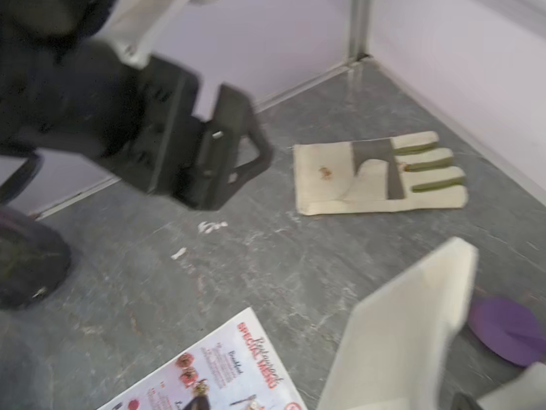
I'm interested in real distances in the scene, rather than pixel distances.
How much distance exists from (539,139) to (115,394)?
2.030 feet

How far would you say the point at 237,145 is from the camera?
0.635 feet

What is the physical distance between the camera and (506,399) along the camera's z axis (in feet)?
0.878

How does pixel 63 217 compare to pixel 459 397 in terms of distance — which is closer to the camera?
pixel 459 397

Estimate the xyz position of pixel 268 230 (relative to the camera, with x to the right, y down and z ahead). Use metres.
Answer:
(-0.003, 0.034, 0.473)

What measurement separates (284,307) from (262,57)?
40.0 centimetres

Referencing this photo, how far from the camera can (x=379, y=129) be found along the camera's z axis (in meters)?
0.565

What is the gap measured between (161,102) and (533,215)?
1.683 feet

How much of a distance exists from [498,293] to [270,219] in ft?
1.050

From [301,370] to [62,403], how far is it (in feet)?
0.841

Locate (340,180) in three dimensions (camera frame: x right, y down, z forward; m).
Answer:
(0.107, -0.035, 0.502)

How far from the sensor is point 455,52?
19.62 inches

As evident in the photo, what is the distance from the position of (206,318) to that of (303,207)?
191 mm

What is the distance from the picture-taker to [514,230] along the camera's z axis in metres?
0.425

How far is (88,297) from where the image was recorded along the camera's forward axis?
1.479ft

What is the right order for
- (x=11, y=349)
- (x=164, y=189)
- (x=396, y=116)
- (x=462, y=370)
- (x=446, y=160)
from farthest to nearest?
(x=396, y=116), (x=446, y=160), (x=11, y=349), (x=462, y=370), (x=164, y=189)

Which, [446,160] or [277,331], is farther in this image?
[446,160]

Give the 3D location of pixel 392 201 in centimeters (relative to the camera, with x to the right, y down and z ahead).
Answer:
(17.7, -0.5, 46.7)

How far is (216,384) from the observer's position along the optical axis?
368 mm

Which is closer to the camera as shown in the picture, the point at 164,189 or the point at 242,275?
the point at 164,189

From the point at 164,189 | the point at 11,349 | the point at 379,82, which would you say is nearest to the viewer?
the point at 164,189

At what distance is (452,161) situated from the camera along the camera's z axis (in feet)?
1.661

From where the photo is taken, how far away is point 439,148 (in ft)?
1.702
